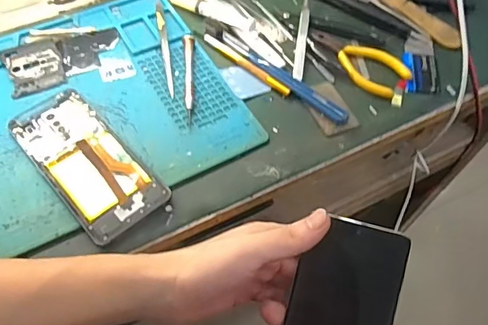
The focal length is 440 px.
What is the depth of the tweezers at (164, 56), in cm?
46.8
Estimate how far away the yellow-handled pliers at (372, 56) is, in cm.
46.4
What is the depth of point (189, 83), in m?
0.442
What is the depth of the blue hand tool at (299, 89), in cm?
44.3
